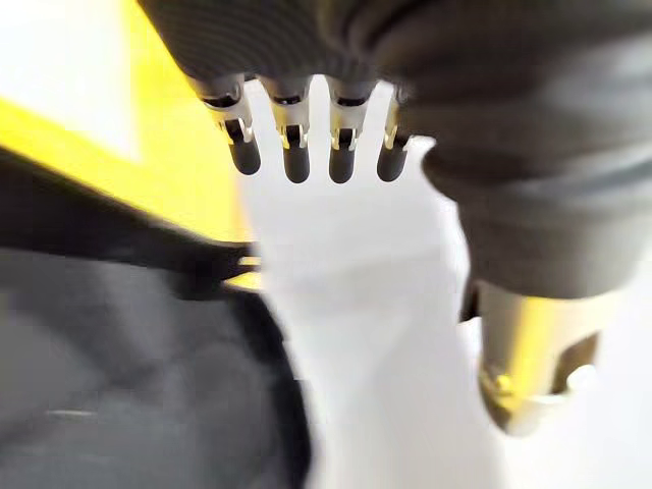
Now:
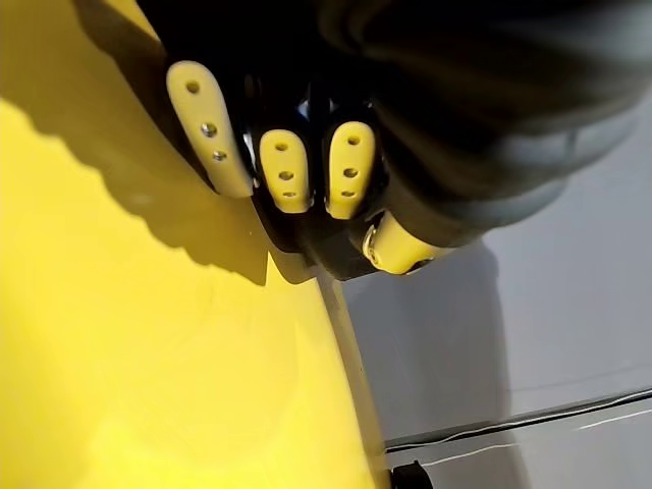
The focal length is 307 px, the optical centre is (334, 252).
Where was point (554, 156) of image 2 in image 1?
moved
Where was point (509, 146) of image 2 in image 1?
moved
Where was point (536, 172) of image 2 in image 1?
moved
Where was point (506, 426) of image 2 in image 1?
out of view
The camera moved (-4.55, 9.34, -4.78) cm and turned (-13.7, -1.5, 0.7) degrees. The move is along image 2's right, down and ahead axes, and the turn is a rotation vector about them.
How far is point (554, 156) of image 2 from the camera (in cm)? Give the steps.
Match in image 1: it moved, so can't triangulate
Depth by eye ≈ 6.4 cm
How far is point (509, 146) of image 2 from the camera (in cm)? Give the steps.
Match in image 1: it moved, so can't triangulate
Depth by eye ≈ 6.3 cm
